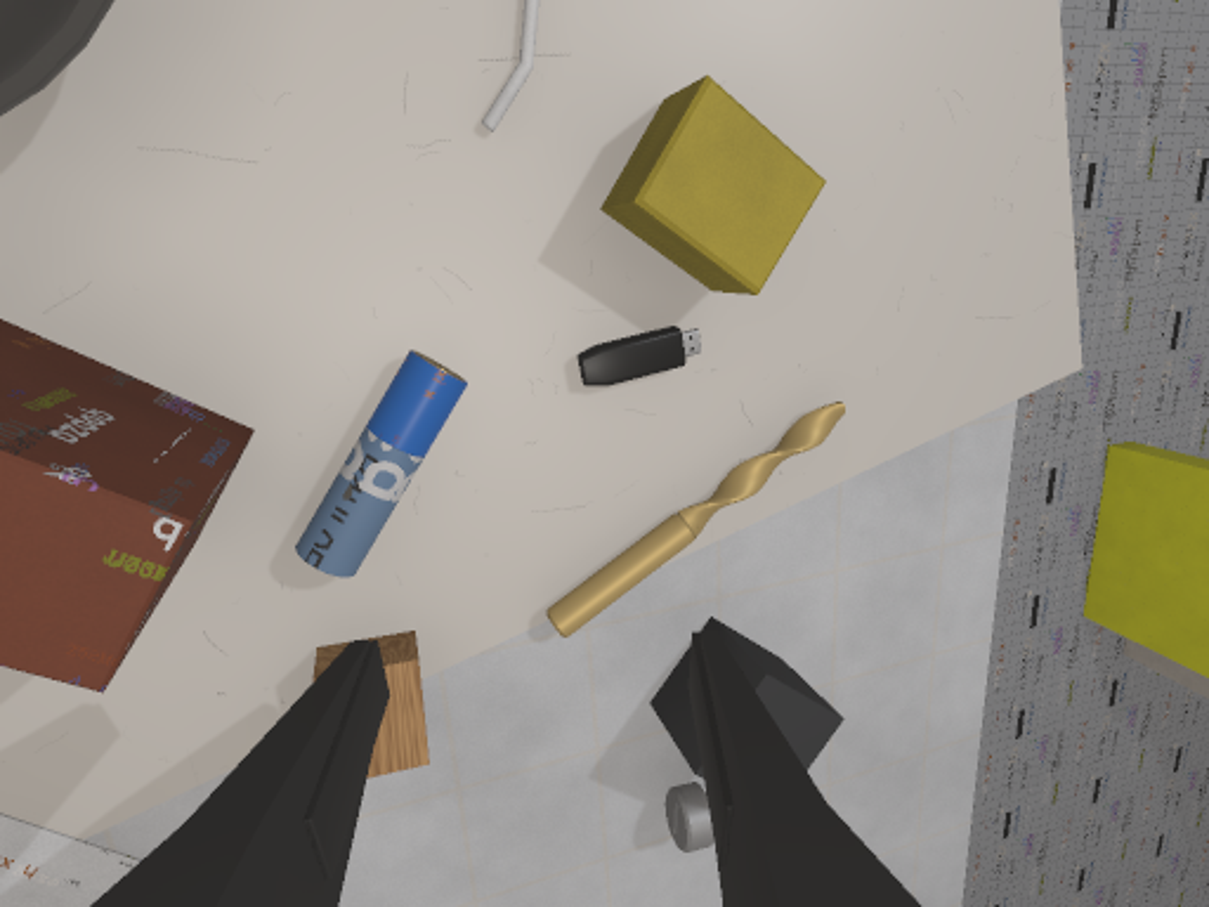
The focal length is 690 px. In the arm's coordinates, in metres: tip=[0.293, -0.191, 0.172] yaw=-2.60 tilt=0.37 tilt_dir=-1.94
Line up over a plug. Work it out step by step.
Plug: at (638, 355)
Going straight down, the gripper lands at: (458, 474)
Error right in the picture ≈ 0.058 m
Error up in the picture ≈ 0.034 m
Picture right, in the arm's axes = (cos(yaw), sin(yaw)) = (cos(-2.60), sin(-2.60)) = (-0.857, -0.516)
Picture up, in the arm's axes = (-sin(yaw), cos(yaw)) = (0.516, -0.857)
Move = error right × picture right + error up × picture up = 0.058 × (-0.857, -0.516) + 0.034 × (0.516, -0.857) = (-0.032, -0.059) m
Target = tip + move = (0.293, -0.191) + (-0.032, -0.059) = (0.261, -0.250) m
Length of the move = √((-0.032)² + (-0.059)²) = 0.067 m
Lined up before the move (within 0.02 m)? 0.067 ≥ 0.02, so no
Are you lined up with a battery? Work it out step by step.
Battery: at (381, 466)
Going straight down, the gripper lands at: (458, 474)
Error right in the picture ≈ -0.022 m
Error up in the picture ≈ 0.011 m
Picture right, in the arm's axes = (cos(yaw), sin(yaw)) = (cos(-2.60), sin(-2.60)) = (-0.857, -0.516)
Picture up, in the arm's axes = (-sin(yaw), cos(yaw)) = (0.516, -0.857)
Move = error right × picture right + error up × picture up = -0.022 × (-0.857, -0.516) + 0.011 × (0.516, -0.857) = (0.025, 0.002) m
Target = tip + move = (0.293, -0.191) + (0.025, 0.002) = (0.318, -0.189) m
Length of the move = √(0.025² + 0.002²) = 0.025 m
Lined up (within 0.02 m)? 0.025 ≥ 0.02, so no
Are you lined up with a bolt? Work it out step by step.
Bolt: at (688, 818)
Going straight down, the gripper lands at: (458, 474)
Error right in the picture ≈ 0.072 m
Error up in the picture ≈ -0.137 m
Picture right, in the arm's axes = (cos(yaw), sin(yaw)) = (cos(-2.60), sin(-2.60)) = (-0.857, -0.516)
Picture up, in the arm's axes = (-sin(yaw), cos(yaw)) = (0.516, -0.857)
Move = error right × picture right + error up × picture up = 0.072 × (-0.857, -0.516) + (-0.137) × (0.516, -0.857) = (-0.132, 0.080) m
Target = tip + move = (0.293, -0.191) + (-0.132, 0.080) = (0.161, -0.111) m
Length of the move = √((-0.132)² + 0.080²) = 0.154 m
Lined up (within 0.02 m)? 0.154 ≥ 0.02, so no
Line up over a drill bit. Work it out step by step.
Drill bit: at (685, 525)
Going straight down, the gripper lands at: (458, 474)
Error right in the picture ≈ 0.073 m
Error up in the picture ≈ -0.024 m
Picture right, in the arm's axes = (cos(yaw), sin(yaw)) = (cos(-2.60), sin(-2.60)) = (-0.857, -0.516)
Picture up, in the arm's axes = (-sin(yaw), cos(yaw)) = (0.516, -0.857)
Move = error right × picture right + error up × picture up = 0.073 × (-0.857, -0.516) + (-0.024) × (0.516, -0.857) = (-0.075, -0.017) m
Target = tip + move = (0.293, -0.191) + (-0.075, -0.017) = (0.218, -0.208) m
Length of the move = √((-0.075)² + (-0.017)²) = 0.077 m
Lined up before the move (within 0.02 m)? 0.077 ≥ 0.02, so no
